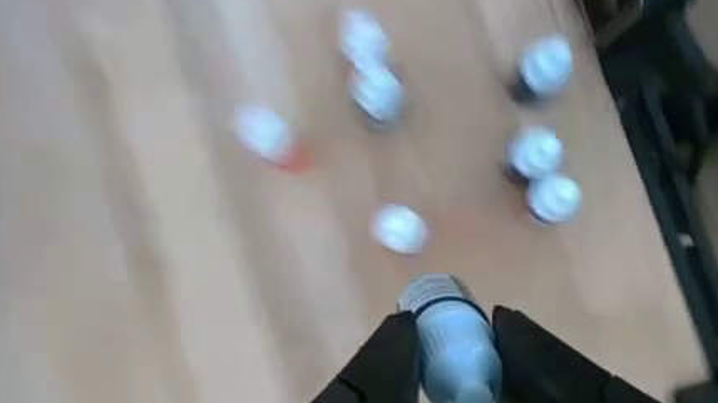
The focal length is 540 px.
Question: From the camera, how far is the surface at [528, 368]? [mm] Tell me briefly.
Answer: 77 mm, roughly.

Question: Is the surface at [285, 59] more distant from the camera than 200 mm?
Answer: Yes

Question: camera to the surface at [400, 163] distance pls
[mm] Tell me briefly.
Answer: Around 250 mm.

